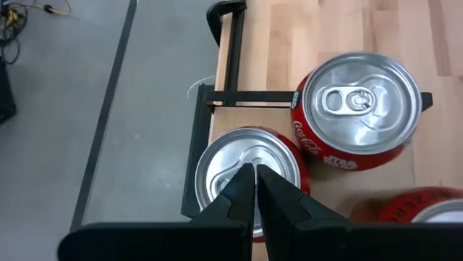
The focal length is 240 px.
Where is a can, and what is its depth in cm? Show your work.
Location: (356, 105)
Endpoints: (336, 167), (374, 54)
Size in pixels = √((374 − 336)² + (167 − 54)²) = 119 px
True size ≈ 6.0 cm
Depth = focal length × true size / size in pixels = 240 × 6.0 / 119 = 12.1 cm
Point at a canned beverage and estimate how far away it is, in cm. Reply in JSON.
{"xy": [430, 204], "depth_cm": 9.8}
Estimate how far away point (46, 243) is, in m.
1.398
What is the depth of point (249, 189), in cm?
7.7
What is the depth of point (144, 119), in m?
1.450
